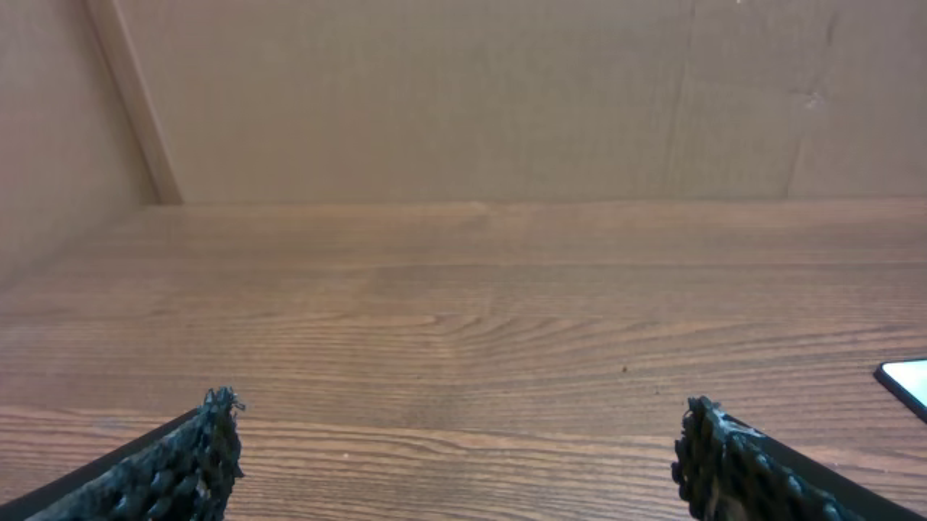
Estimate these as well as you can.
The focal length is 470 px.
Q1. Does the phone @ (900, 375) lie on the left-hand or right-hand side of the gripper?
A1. right

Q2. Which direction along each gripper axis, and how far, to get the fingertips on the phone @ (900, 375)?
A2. right: 290 mm, down: 132 mm, forward: 175 mm

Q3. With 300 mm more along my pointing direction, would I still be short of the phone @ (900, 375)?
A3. no

